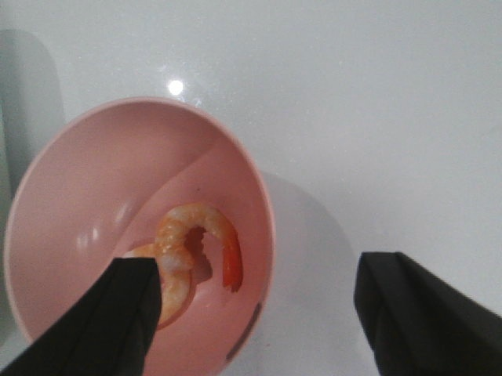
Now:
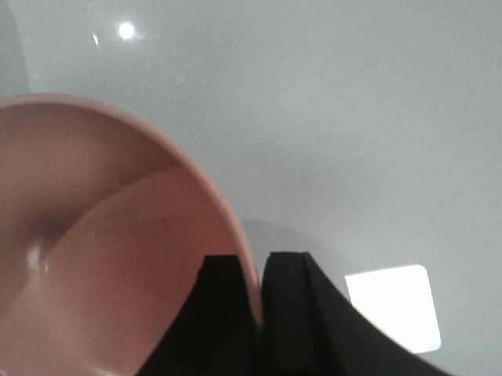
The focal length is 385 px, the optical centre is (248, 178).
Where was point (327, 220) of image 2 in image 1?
[343, 234]
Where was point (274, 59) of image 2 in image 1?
[284, 80]
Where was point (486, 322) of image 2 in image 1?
out of view
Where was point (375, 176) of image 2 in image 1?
[391, 187]
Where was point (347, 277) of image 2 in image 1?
hidden
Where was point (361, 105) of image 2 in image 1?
[372, 117]
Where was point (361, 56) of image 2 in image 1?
[369, 70]
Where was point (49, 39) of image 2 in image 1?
[84, 79]
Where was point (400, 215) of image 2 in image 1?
[421, 226]
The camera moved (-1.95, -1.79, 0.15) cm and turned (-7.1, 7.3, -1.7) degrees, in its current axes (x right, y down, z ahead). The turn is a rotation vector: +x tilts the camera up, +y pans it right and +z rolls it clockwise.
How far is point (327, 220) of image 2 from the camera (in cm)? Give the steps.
In image 1: (343, 234)
Lens distortion: small
Without the rotation = (343, 234) rotated by (7.1, -7.3, 1.7) degrees = (291, 187)
Shift in x = 291 − 327 = -36 px
Pixels from centre = 291 − 248 = 43 px
Depth = (focal length × move right − pixels from centre × move ahead) / shift = (385 × (-1.95) − 43 × 0.15) / (-36) = (-750.75 − 6.45) / (-36) = -757.2 / (-36) = 21.0 cm
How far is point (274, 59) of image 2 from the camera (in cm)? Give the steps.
In image 1: (284, 80)
Lens distortion: small
Without the rotation = (284, 80) rotated by (7.1, -7.3, 1.7) degrees = (239, 28)
Shift in x = 239 − 274 = -35 px
Pixels from centre = 239 − 248 = -9 px
Depth = (focal length × move right − pixels from centre × move ahead) / shift = (385 × (-1.95) − (-9) × 0.15) / (-35) = (-750.75 − (-1.35)) / (-35) = -749.4 / (-35) = 21.4 cm
